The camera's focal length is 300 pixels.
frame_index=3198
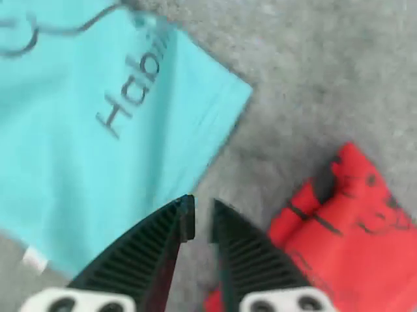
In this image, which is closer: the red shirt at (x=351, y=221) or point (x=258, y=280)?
point (x=258, y=280)
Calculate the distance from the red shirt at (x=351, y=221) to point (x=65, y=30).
207 millimeters
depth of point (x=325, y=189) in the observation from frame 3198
206 millimeters
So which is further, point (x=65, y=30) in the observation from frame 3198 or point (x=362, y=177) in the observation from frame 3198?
point (x=362, y=177) in the observation from frame 3198
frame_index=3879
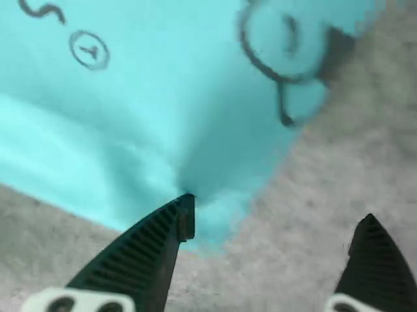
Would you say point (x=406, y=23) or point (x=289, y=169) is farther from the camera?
point (x=289, y=169)
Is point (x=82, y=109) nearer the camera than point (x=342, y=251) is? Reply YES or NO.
YES
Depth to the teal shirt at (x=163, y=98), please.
128 millimeters
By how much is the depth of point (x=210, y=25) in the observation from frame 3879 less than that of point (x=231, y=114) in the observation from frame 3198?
87 millimeters
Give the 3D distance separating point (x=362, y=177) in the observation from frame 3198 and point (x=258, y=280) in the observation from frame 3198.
145 millimeters
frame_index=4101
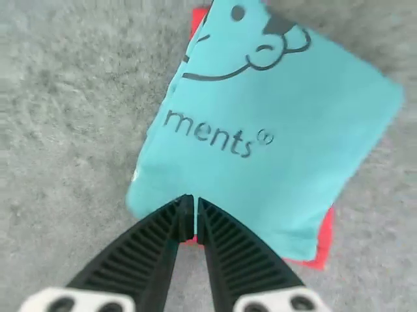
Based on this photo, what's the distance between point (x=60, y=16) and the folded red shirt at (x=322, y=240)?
259 millimeters
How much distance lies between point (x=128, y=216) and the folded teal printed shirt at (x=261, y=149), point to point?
127 millimeters
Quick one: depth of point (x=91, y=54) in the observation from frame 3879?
118 millimeters
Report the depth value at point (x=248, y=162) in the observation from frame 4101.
207 millimeters
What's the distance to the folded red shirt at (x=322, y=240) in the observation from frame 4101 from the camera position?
234 millimeters
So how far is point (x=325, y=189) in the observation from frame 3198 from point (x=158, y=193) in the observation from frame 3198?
115 millimeters
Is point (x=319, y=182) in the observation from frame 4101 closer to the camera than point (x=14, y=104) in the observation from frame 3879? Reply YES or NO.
NO
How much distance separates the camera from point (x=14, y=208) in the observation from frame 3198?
179 millimeters
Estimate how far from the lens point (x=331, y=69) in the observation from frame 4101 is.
198 millimeters
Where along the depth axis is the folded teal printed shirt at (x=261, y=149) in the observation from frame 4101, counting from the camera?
205 millimeters
